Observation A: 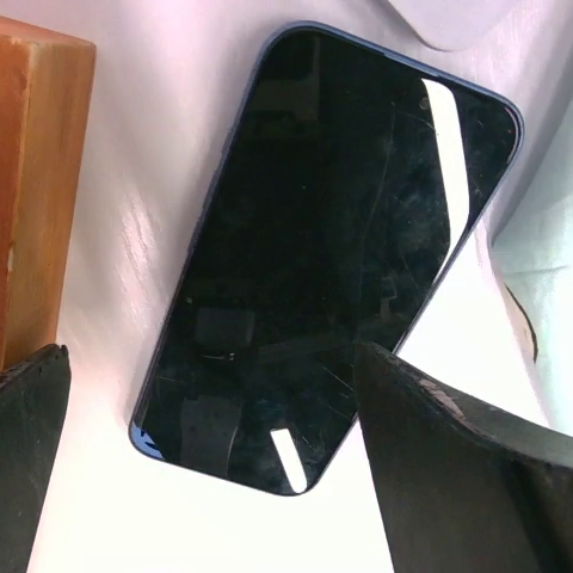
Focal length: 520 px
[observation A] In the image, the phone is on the right.
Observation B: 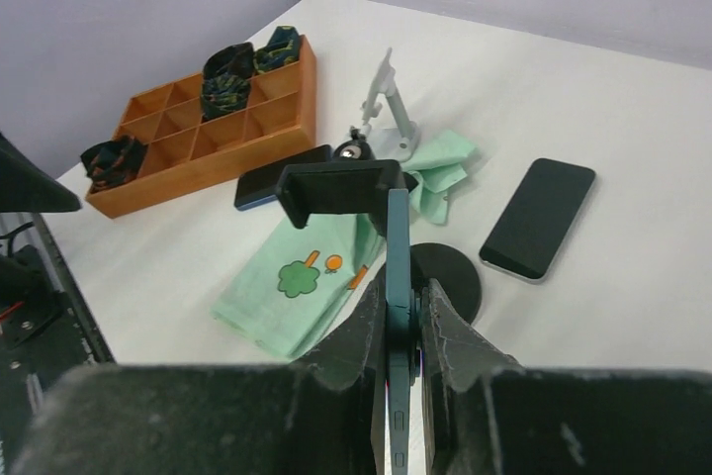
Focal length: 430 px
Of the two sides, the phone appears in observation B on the right.
